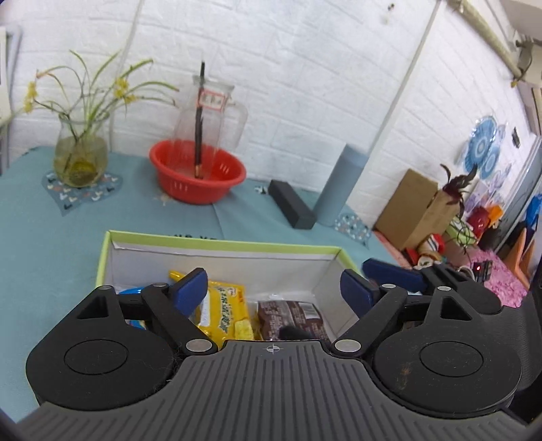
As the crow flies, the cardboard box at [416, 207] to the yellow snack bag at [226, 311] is 75.5cm.
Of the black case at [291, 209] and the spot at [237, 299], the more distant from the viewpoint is the black case at [291, 209].
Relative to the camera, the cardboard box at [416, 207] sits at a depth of 76.2cm.
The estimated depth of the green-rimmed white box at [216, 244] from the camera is 25.1cm.
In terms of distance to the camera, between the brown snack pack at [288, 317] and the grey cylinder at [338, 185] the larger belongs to the grey cylinder.
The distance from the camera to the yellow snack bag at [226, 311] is 23.1cm.
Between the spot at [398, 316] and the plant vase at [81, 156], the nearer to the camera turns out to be the spot at [398, 316].
